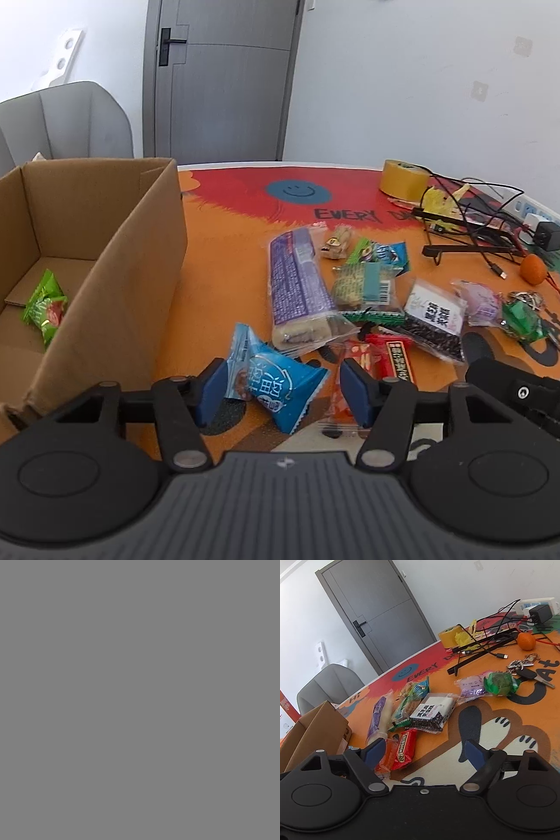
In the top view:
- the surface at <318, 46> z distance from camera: 133 cm.
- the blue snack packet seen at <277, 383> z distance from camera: 16 cm.
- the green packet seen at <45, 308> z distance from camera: 17 cm.
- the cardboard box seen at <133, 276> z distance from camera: 14 cm.
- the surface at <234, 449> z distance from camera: 16 cm.
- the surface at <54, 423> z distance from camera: 6 cm.
